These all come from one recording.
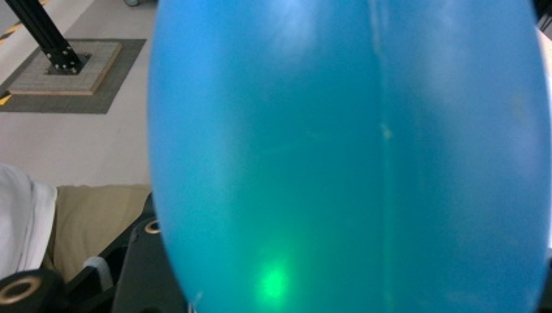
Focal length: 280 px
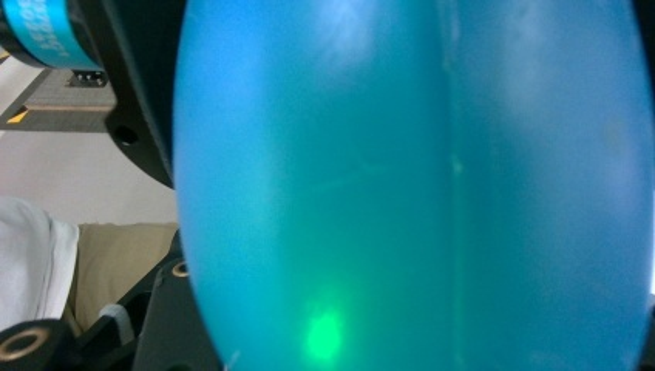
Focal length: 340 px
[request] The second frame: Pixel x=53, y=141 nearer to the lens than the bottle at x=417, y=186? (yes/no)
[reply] no
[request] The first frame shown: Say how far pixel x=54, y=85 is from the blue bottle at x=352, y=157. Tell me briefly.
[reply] Pixel x=54, y=85 and the blue bottle at x=352, y=157 are 1.73 metres apart.
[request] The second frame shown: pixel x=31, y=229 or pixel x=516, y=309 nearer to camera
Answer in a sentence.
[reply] In the depth comparison of pixel x=31, y=229 and pixel x=516, y=309, the closer one is pixel x=516, y=309.
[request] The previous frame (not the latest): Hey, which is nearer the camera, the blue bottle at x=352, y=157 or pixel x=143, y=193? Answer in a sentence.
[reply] Of the blue bottle at x=352, y=157 and pixel x=143, y=193, the lower depth value goes to the blue bottle at x=352, y=157.
